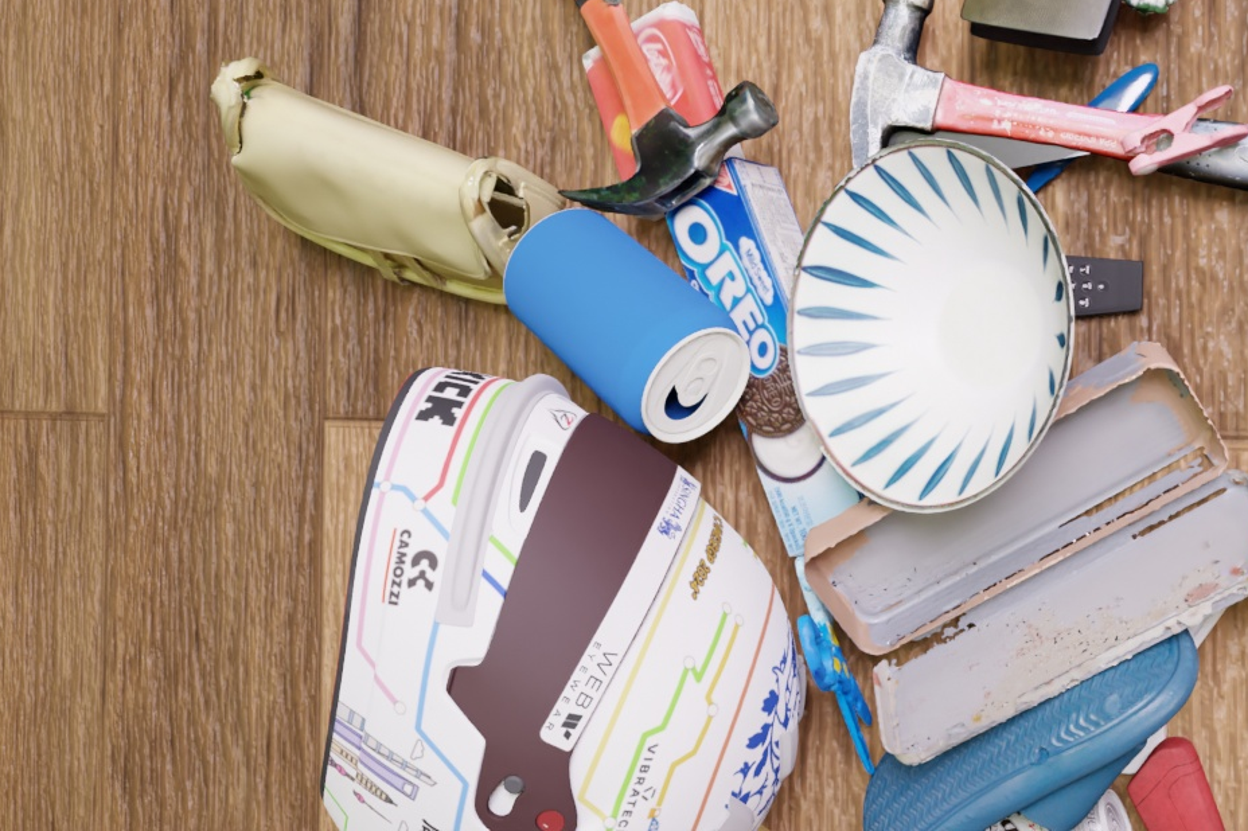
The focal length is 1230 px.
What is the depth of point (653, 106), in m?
0.743
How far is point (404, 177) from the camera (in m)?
0.734
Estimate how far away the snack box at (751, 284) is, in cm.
70.7
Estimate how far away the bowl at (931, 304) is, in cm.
60.6
